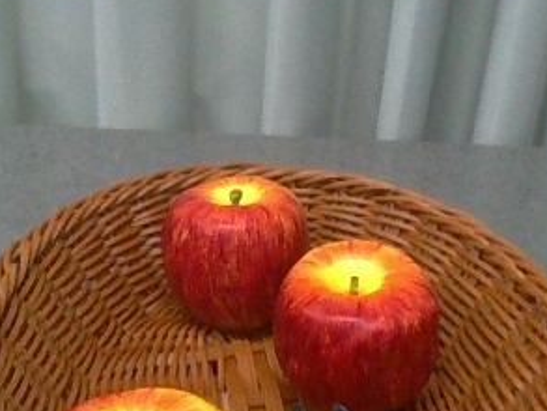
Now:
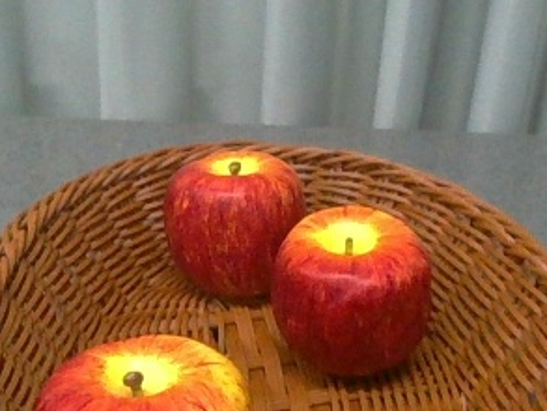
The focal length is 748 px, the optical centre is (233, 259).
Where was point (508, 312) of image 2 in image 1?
[518, 353]
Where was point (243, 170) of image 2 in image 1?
[244, 200]
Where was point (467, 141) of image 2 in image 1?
[473, 154]
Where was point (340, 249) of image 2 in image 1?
[345, 288]
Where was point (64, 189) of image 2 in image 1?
[59, 216]
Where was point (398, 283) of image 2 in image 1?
[406, 326]
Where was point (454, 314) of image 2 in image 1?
[462, 350]
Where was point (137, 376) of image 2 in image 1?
out of view
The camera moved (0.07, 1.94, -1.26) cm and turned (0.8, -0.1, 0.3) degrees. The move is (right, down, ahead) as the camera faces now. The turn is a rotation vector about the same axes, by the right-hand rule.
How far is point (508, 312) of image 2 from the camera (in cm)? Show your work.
Same point in image 1: (518, 353)
Lens distortion: small
Without the rotation = (518, 353) rotated by (-0.8, 0.1, -0.3) degrees = (521, 362)
Disparity in y = 362 - 312 = 50 px
Pixels from centre = 362 - 259 = 103 px
Depth = (focal length × move down - pixels from centre × move ahead) / disparity = (748 × 1.94 - 103 × (-1.26)) / 50 = (1451.12 - (-129.78)) / 50 = 1580.9 / 50 = 31.6 cm
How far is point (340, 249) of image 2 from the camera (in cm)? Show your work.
Same point in image 1: (345, 288)
Lens distortion: small
Without the rotation = (345, 288) rotated by (-0.8, 0.1, -0.3) degrees = (347, 298)
Disparity in y = 298 - 249 = 49 px
Pixels from centre = 298 - 259 = 39 px
Depth = (focal length × move down - pixels from centre × move ahead) / disparity = (748 × 1.94 - 39 × (-1.26)) / 49 = (1451.12 - (-49.14)) / 49 = 1500.26 / 49 = 30.6 cm
